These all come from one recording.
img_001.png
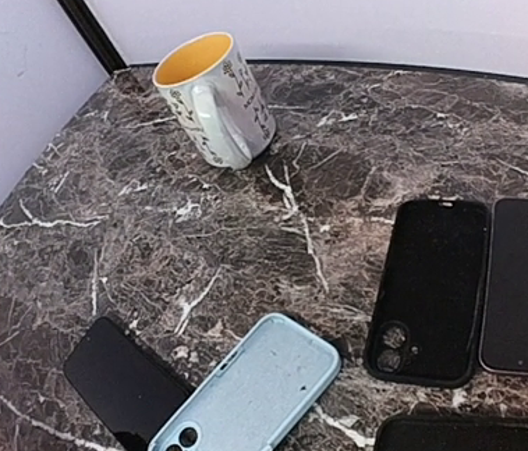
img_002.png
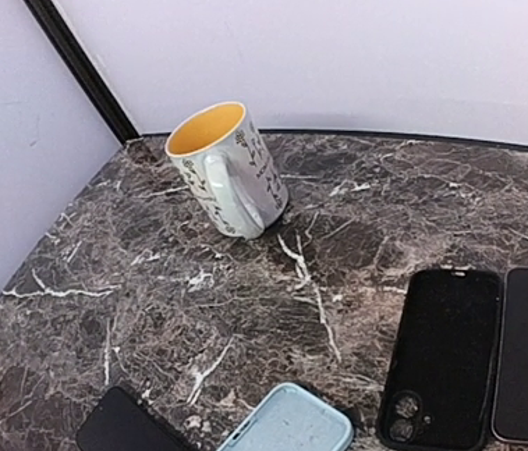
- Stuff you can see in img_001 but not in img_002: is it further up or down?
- Down
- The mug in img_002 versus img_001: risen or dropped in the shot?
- Dropped
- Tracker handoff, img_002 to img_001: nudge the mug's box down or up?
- Up
